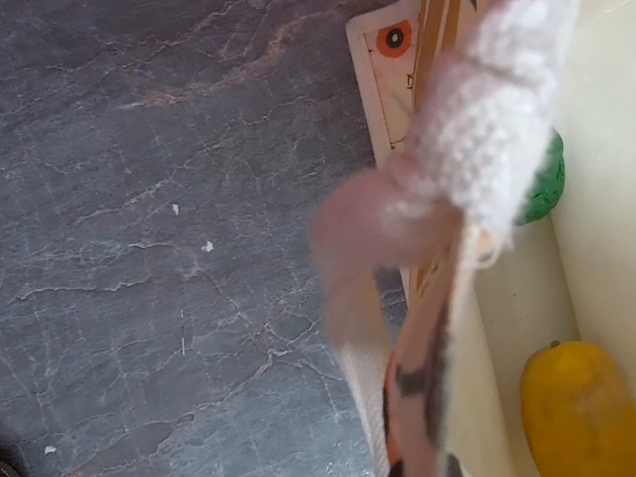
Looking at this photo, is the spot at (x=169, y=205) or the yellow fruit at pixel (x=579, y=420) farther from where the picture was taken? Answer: As for the spot at (x=169, y=205) and the yellow fruit at pixel (x=579, y=420), the farther away is the spot at (x=169, y=205).
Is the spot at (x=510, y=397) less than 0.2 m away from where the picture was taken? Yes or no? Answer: No
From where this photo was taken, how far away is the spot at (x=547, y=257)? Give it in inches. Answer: The depth of the spot at (x=547, y=257) is 12 in.
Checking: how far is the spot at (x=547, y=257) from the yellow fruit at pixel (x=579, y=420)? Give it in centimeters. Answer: Straight-line distance, the spot at (x=547, y=257) to the yellow fruit at pixel (x=579, y=420): 9 cm.
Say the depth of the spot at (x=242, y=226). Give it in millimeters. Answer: The spot at (x=242, y=226) has a depth from the camera of 336 mm.
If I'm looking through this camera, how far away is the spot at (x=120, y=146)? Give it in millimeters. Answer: The spot at (x=120, y=146) is at a depth of 341 mm.
